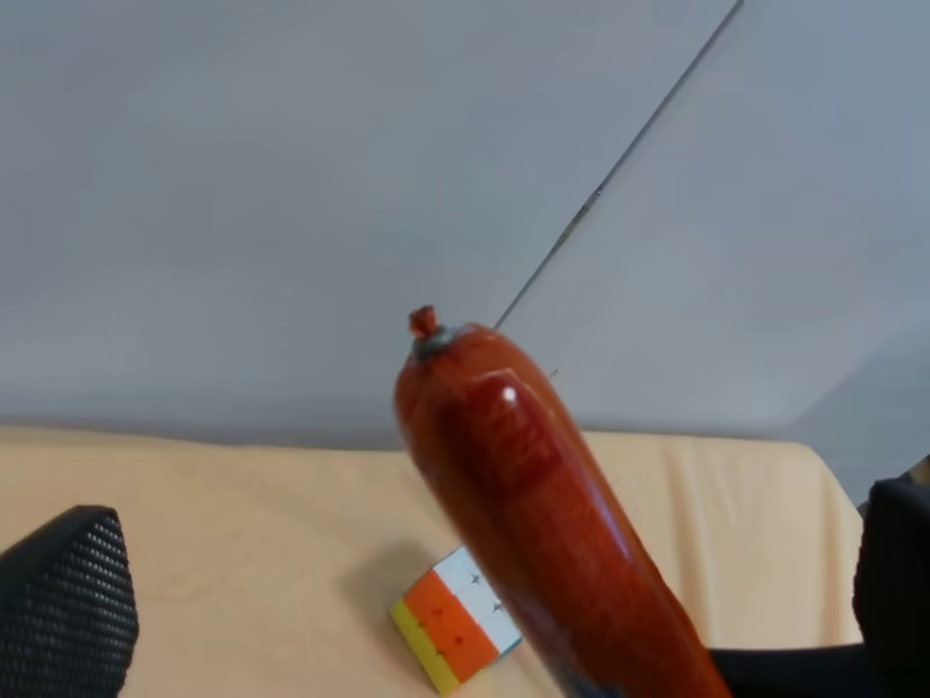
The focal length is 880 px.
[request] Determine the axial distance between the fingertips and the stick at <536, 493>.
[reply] 26 millimetres
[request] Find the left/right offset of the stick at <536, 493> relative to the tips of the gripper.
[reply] Right by 8 millimetres
